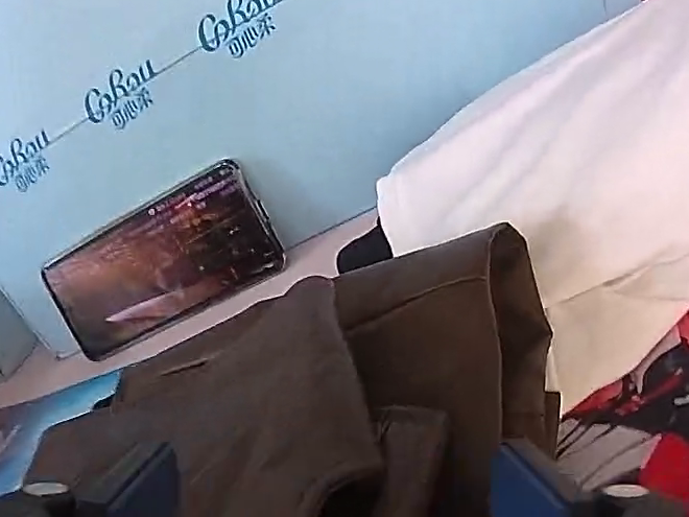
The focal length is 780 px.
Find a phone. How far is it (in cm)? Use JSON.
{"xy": [197, 244], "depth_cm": 48.4}
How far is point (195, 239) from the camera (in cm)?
48.4
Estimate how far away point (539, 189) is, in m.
0.279
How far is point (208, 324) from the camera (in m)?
0.479
